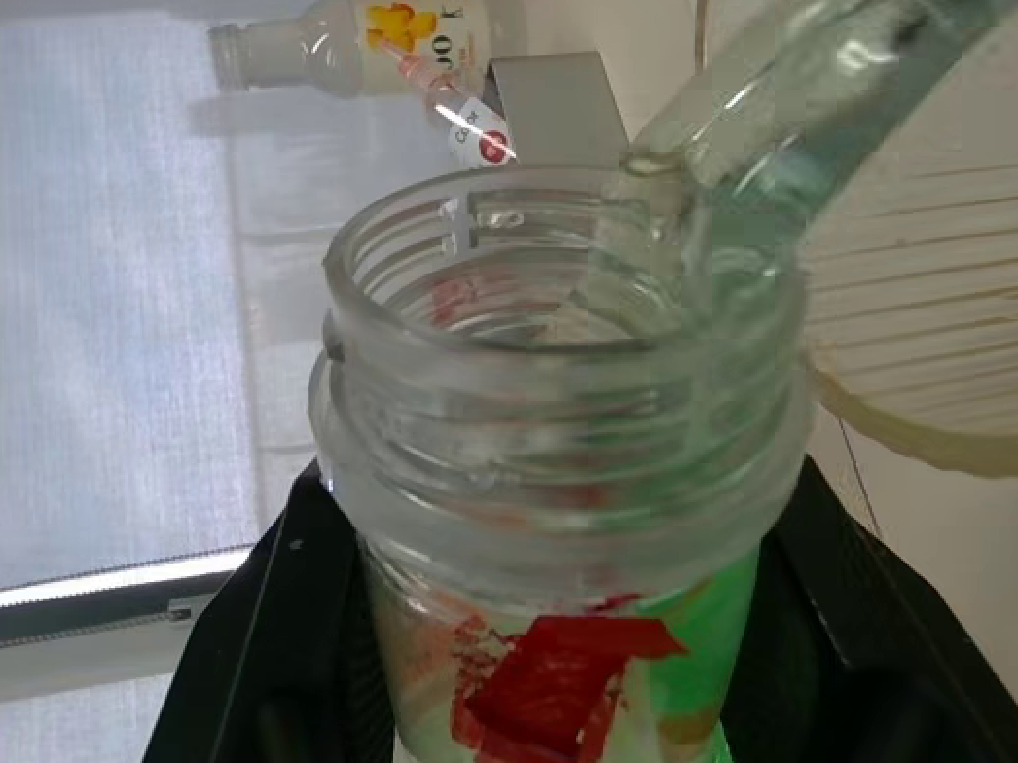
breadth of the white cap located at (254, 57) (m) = 0.036
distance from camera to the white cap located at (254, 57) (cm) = 47.0
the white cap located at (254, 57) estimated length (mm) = 58
